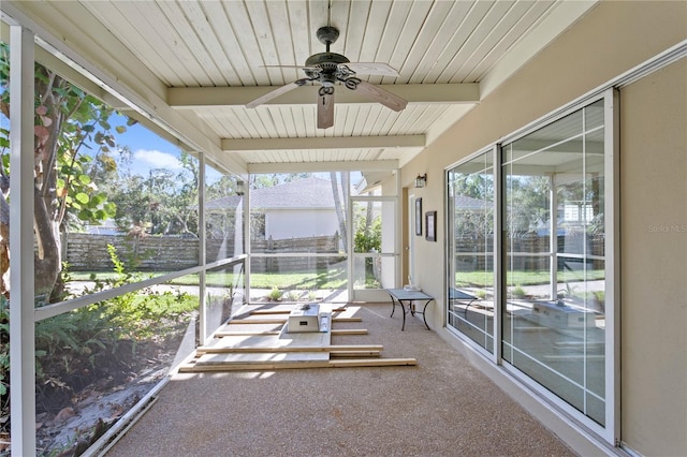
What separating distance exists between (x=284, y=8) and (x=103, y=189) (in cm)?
161

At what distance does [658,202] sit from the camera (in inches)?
60.6

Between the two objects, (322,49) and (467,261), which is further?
(467,261)

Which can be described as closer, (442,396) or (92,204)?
(92,204)

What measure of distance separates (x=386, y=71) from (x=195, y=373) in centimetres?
319

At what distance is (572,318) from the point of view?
2.12 metres

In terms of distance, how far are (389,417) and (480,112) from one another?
284cm

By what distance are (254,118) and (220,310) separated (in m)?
2.65

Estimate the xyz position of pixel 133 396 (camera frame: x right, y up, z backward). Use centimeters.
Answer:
(-163, -130, -255)

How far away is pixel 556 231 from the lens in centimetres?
226

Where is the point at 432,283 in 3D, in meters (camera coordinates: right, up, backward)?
(1.26, -0.79, -4.70)

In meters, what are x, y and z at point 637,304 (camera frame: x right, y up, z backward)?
(1.47, -0.38, -1.65)

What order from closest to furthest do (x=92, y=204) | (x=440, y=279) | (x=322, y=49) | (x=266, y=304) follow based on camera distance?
(x=92, y=204)
(x=322, y=49)
(x=440, y=279)
(x=266, y=304)

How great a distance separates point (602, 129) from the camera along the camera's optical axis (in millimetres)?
1858

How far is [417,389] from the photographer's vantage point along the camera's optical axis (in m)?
2.87

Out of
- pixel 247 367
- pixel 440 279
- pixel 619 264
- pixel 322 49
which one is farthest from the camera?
pixel 440 279

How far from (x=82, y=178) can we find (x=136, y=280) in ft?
2.99

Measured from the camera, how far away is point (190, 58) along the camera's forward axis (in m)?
2.54

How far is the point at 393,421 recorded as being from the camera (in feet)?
7.90

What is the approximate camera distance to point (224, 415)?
250 cm

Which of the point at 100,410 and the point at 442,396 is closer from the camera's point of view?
the point at 100,410

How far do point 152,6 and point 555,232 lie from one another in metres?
2.93

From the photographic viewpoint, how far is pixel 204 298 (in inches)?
154
